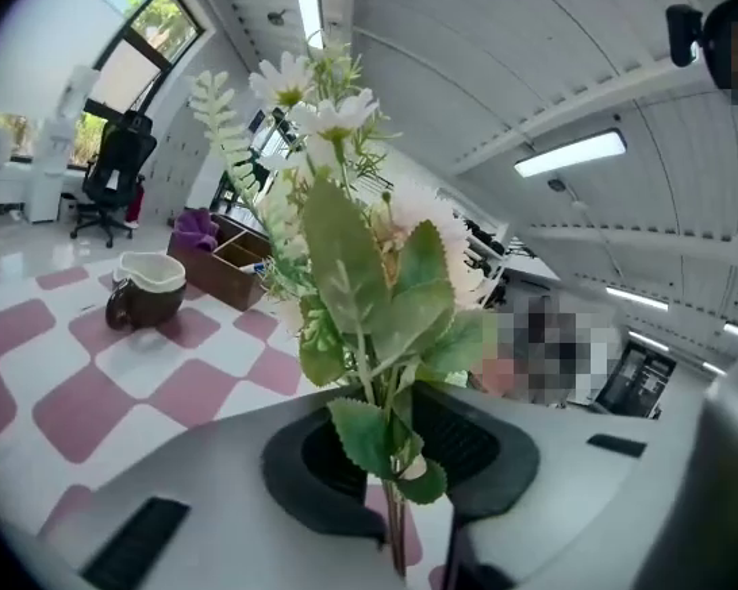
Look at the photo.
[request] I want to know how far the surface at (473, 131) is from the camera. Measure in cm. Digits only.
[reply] 185
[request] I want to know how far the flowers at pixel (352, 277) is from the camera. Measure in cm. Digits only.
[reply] 9
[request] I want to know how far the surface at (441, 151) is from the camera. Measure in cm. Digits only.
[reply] 262
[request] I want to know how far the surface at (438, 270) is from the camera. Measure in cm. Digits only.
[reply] 9
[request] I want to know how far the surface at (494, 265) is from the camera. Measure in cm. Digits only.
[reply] 295
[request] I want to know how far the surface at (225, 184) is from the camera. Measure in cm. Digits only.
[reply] 309
